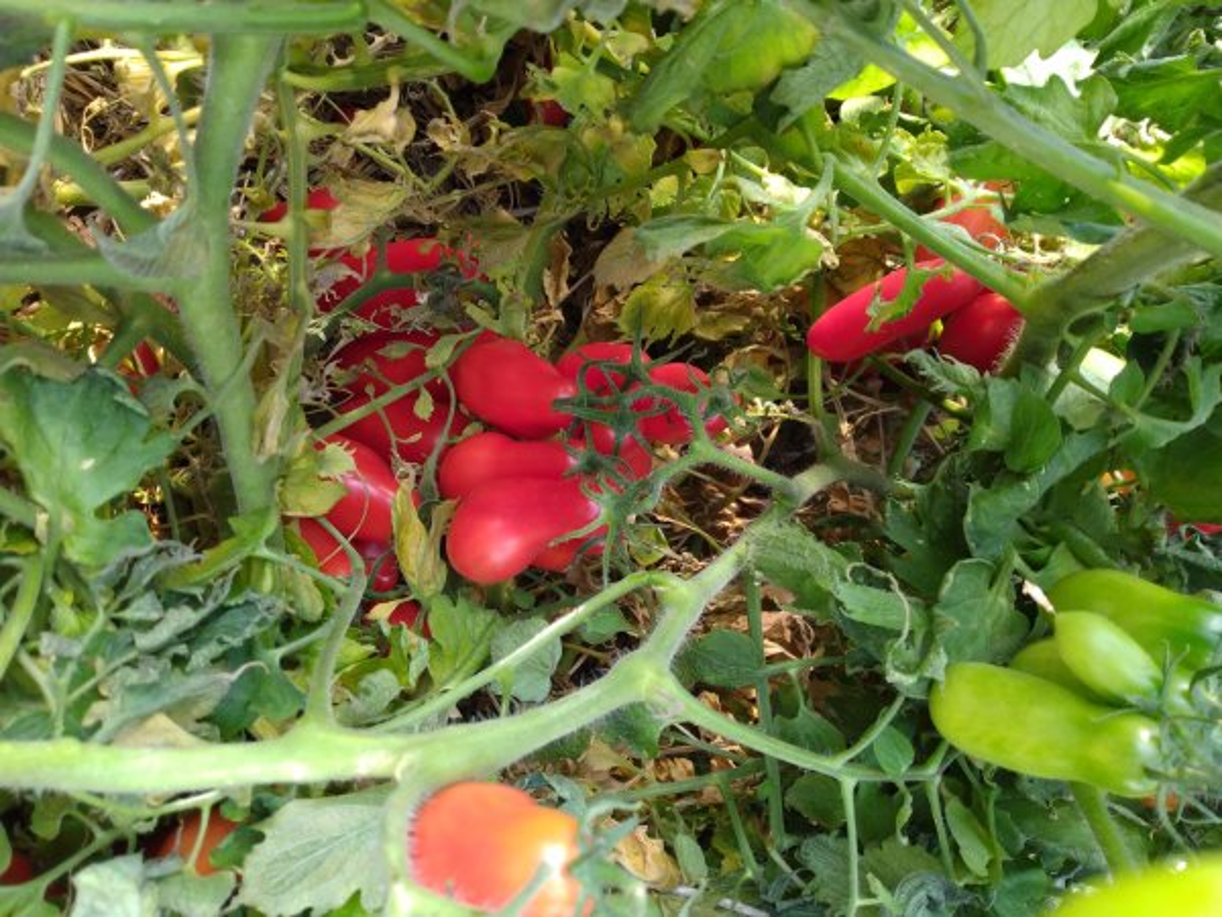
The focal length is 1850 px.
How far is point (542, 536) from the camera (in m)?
0.726
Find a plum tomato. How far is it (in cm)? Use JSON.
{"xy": [516, 526], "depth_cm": 71.7}
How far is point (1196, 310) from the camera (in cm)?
65.2
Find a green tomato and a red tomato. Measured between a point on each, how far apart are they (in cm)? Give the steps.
Green tomato: pixel (1043, 730), depth: about 63.7 cm
Red tomato: pixel (856, 316), depth: about 76.5 cm
Gap in the image plane: about 15.9 cm
Depth gap = 76.5 - 63.7 = 12.8 cm
Distance = sqrt(gap in the image plane^2 + depth gap^2) = sqrt(15.9^2 + 12.8^2) = 20.4 cm
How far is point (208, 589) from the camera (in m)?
0.618
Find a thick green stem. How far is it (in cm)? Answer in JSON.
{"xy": [214, 247], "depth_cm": 57.4}
